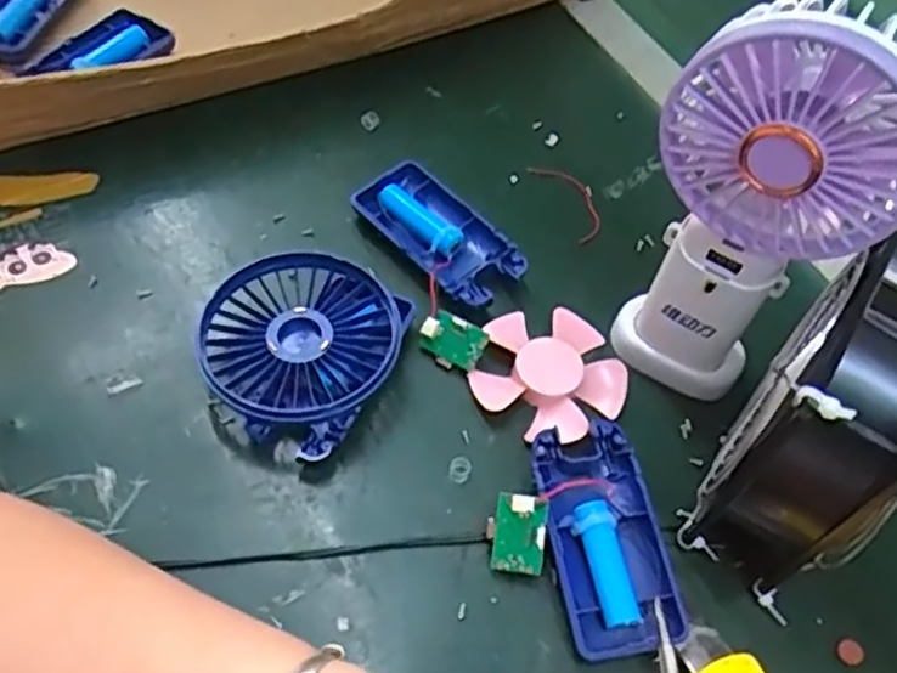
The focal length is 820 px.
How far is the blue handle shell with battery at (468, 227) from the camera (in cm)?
42.8
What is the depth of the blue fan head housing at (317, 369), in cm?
37.4
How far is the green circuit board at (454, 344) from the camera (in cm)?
38.8
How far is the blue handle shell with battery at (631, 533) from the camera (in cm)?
33.8
